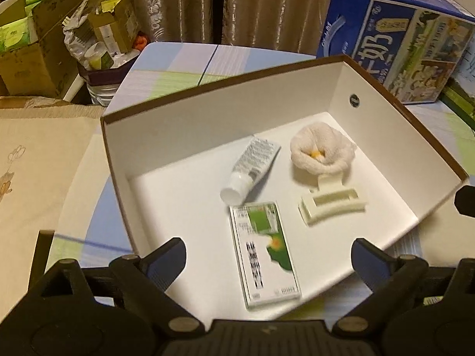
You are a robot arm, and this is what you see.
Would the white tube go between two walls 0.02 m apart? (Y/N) N
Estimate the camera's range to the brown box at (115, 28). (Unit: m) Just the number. 0.788
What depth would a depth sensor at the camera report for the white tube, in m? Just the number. 0.371
